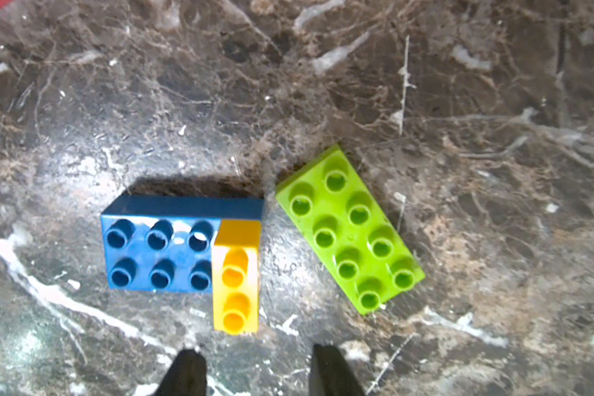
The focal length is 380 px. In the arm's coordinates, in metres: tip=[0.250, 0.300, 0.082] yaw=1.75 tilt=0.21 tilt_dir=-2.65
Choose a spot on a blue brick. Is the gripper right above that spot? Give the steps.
Blue brick: at (157, 230)
Where the gripper would land: (271, 231)
Gap right in the image ≈ -0.042 m
Gap up in the image ≈ 0.010 m
Image right, in the arm's axes = (cos(yaw), sin(yaw)) = (cos(1.75), sin(1.75)) = (-0.178, 0.984)
Image up, in the arm's axes = (-sin(yaw), cos(yaw)) = (-0.984, -0.178)
Move = gap right × image right + gap up × image up = -0.042 × (-0.178, 0.984) + 0.010 × (-0.984, -0.178) = (-0.002, -0.043) m
New position = tip + move = (0.250, 0.300) + (-0.002, -0.043) = (0.248, 0.257) m
Distance to move = √((-0.002)² + (-0.043)²) = 0.043 m
Lined up (within 0.02 m)? 0.043 ≥ 0.02, so no
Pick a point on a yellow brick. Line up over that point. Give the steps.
Yellow brick: at (235, 249)
Where the gripper would land: (271, 231)
Gap right in the image ≈ -0.010 m
Gap up in the image ≈ 0.012 m, ignoring height (the point only appears below the landing spot because of the viewpoint)
Image right, in the arm's axes = (cos(yaw), sin(yaw)) = (cos(1.75), sin(1.75)) = (-0.178, 0.984)
Image up, in the arm's axes = (-sin(yaw), cos(yaw)) = (-0.984, -0.178)
Move = gap right × image right + gap up × image up = -0.010 × (-0.178, 0.984) + 0.012 × (-0.984, -0.178) = (-0.010, -0.012) m
New position = tip + move = (0.250, 0.300) + (-0.010, -0.012) = (0.240, 0.288) m
Distance to move = √((-0.010)² + (-0.012)²) = 0.016 m
Lined up already (within 0.02 m)? 0.016 < 0.02, so yes
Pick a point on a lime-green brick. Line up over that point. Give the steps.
Lime-green brick: at (324, 198)
Where the gripper would land: (271, 231)
Gap right in the image ≈ 0.022 m
Gap up in the image ≈ 0.018 m
Image right, in the arm's axes = (cos(yaw), sin(yaw)) = (cos(1.75), sin(1.75)) = (-0.178, 0.984)
Image up, in the arm's axes = (-sin(yaw), cos(yaw)) = (-0.984, -0.178)
Move = gap right × image right + gap up × image up = 0.022 × (-0.178, 0.984) + 0.018 × (-0.984, -0.178) = (-0.022, 0.018) m
New position = tip + move = (0.250, 0.300) + (-0.022, 0.018) = (0.228, 0.318) m
Distance to move = √((-0.022)² + 0.018²) = 0.028 m
Lined up already (within 0.02 m)? 0.028 ≥ 0.02, so no
